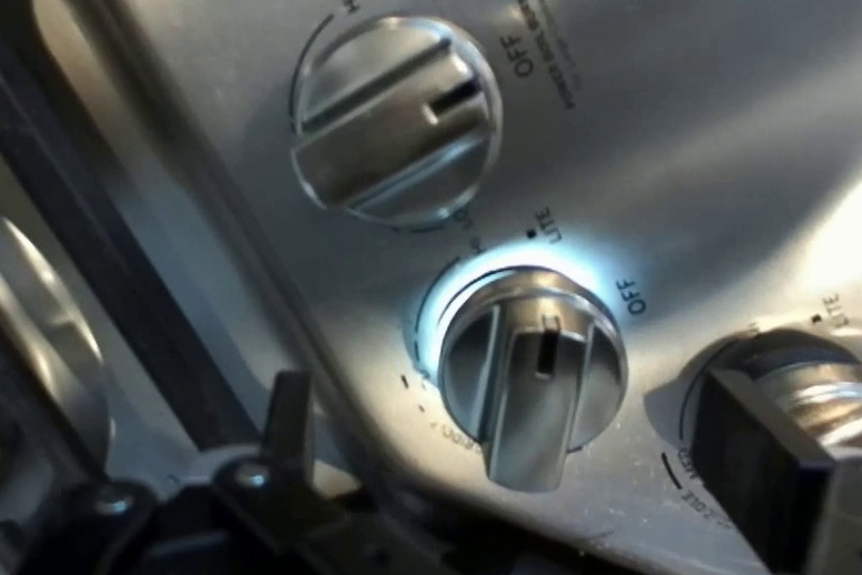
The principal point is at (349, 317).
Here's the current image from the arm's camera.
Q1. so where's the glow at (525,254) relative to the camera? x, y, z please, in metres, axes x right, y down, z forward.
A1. 0.042, -0.015, 0.195

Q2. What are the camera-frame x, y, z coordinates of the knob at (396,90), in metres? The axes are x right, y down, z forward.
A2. 0.008, -0.041, 0.148

